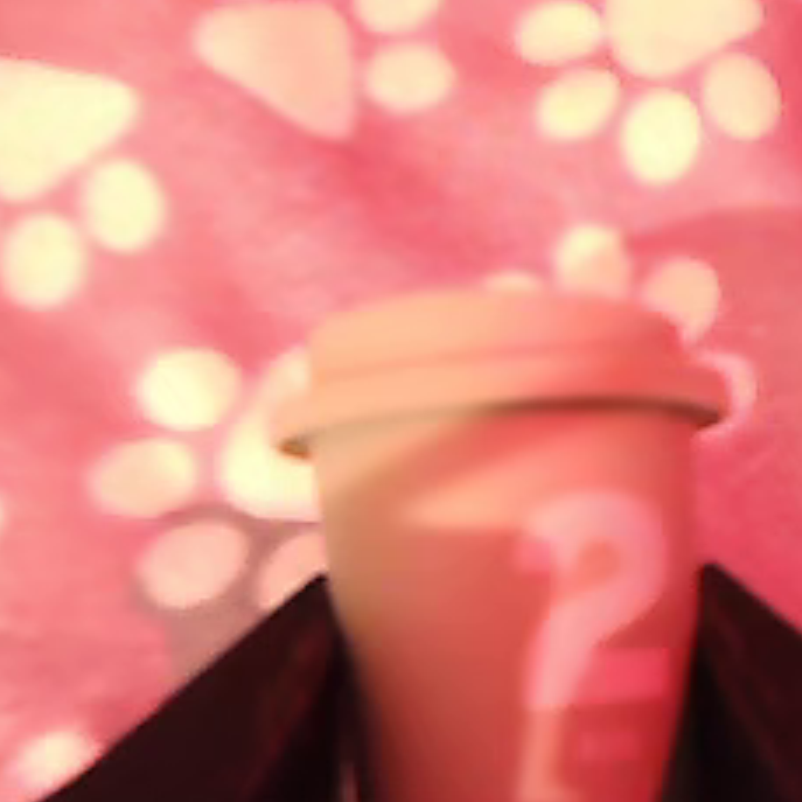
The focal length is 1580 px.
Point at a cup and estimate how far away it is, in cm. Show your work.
Location: (495, 439)
Opposite edges: (337, 609), (695, 609)
Size in pixels = 695 − 337 = 358 px
Physical size ≈ 2.6 cm
Depth = focal length × physical size / size in pixels = 1580 × 2.6 / 358 = 11.5 cm
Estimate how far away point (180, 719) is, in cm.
10.2
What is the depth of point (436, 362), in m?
0.11
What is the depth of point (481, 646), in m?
0.11
